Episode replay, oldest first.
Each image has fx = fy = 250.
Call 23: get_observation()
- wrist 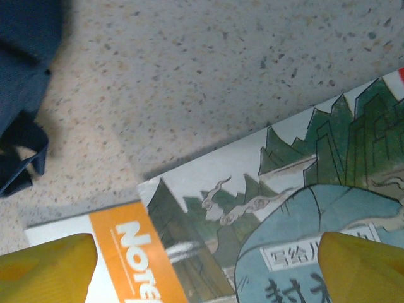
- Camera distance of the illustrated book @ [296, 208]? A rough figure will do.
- I'd estimate 13 centimeters.
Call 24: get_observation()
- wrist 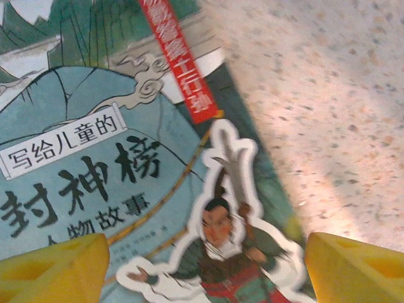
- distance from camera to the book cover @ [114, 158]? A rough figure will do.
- Around 13 centimeters.
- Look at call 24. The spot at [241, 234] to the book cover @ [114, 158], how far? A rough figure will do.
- Straight line: 7 centimeters.
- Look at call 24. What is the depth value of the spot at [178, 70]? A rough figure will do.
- The spot at [178, 70] sits about 12 centimeters away.
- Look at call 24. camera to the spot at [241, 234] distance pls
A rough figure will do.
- Maybe 12 centimeters.
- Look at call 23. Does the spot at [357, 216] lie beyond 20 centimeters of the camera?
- No.
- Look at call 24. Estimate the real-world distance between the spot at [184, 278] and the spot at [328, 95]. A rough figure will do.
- It's about 11 centimeters.
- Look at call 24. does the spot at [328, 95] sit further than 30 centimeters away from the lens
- No.
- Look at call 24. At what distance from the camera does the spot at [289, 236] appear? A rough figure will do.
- Around 12 centimeters.
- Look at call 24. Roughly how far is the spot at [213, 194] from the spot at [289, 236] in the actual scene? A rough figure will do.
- About 4 centimeters apart.
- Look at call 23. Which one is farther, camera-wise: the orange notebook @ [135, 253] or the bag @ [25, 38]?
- Farther: the orange notebook
